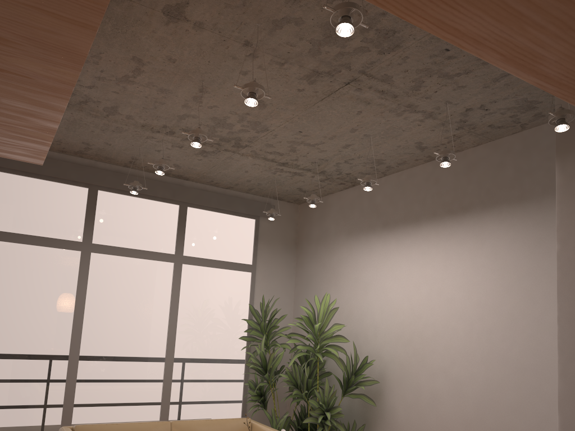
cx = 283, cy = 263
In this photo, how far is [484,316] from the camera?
4055mm

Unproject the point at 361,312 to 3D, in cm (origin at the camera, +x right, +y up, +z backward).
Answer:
(84, -53, -538)

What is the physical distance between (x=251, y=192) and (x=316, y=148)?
5.95 ft

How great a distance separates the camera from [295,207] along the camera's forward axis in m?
6.71

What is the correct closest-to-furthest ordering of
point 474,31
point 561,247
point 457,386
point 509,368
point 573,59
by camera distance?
point 474,31
point 573,59
point 561,247
point 509,368
point 457,386

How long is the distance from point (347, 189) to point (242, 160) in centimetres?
141

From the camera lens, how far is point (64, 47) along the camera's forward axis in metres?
1.68

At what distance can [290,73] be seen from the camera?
3.28 metres

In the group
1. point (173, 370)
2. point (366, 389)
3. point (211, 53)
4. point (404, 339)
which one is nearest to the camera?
point (211, 53)

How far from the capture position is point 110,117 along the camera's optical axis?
419cm

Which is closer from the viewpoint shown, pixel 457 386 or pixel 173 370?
pixel 457 386

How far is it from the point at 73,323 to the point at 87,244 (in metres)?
0.84

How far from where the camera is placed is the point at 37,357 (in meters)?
4.96

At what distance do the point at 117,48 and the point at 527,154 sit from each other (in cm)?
310

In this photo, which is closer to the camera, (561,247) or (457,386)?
(561,247)

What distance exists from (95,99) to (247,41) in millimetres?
1557

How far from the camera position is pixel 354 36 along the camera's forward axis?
2834mm

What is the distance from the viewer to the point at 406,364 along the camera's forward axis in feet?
15.5

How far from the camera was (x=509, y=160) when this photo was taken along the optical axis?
13.2 feet

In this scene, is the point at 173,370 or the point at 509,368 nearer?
the point at 509,368

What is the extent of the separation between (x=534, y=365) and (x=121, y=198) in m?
4.36

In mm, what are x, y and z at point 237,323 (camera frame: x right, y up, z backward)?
(-577, -741, -6123)

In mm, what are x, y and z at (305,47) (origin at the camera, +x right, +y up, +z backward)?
(129, 1297, -2971)
